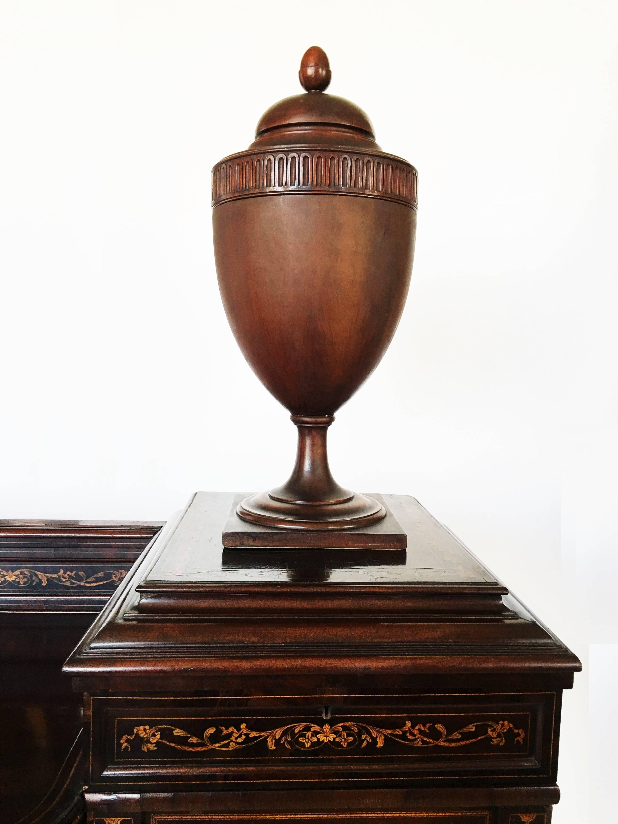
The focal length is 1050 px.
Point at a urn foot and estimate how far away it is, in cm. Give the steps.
Pixel: (311, 490)
Edges: (245, 498), (383, 507)
Span in pixels = √((383 - 245)² + (507 - 498)²) = 138 px
Actual span ≈ 18.7 cm
Depth = focal length · actual span / span in pixels = 1050 · 18.7 / 138 = 142.3 cm
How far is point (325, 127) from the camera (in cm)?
132.9
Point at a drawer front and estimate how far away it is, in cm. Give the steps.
Pixel: (323, 739)
Edges: (95, 742), (550, 732)
Span in pixels = √((550 - 95)² + (742 - 732)²) = 455 px
Actual span ≈ 51.6 cm
Depth = focal length · actual span / span in pixels = 1050 · 51.6 / 455 = 119.1 cm
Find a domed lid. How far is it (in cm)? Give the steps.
Pixel: (315, 112)
Edges: (265, 112), (367, 117)
Span in pixels = √((367 - 265)² + (117 - 112)²) = 102 px
Actual span ≈ 13.1 cm
Depth = focal length · actual span / span in pixels = 1050 · 13.1 / 102 = 134.9 cm
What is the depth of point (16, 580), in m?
1.749
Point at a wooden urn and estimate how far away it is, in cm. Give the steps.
Pixel: (315, 277)
Edges: (311, 527), (315, 46)
Span in pixels = √((315 - 311)² + (527 - 46)²) = 481 px
Actual span ≈ 60.4 cm
Depth = focal length · actual span / span in pixels = 1050 · 60.4 / 481 = 131.9 cm
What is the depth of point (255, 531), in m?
1.341
